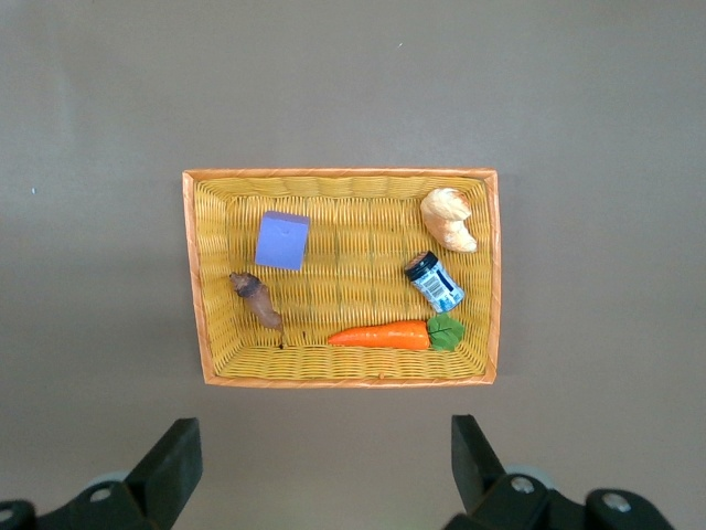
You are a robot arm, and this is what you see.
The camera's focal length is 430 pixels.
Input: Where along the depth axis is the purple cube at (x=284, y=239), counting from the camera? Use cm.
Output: 53.7 cm, roughly.
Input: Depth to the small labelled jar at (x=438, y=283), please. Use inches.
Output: It's roughly 22.2 in from the lens.
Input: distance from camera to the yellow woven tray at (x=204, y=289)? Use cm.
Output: Close to 55.2 cm.
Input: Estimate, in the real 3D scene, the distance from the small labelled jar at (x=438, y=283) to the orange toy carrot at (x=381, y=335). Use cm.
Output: 11.0 cm
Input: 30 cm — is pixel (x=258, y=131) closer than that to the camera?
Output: no
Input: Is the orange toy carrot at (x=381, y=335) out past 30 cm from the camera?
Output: yes
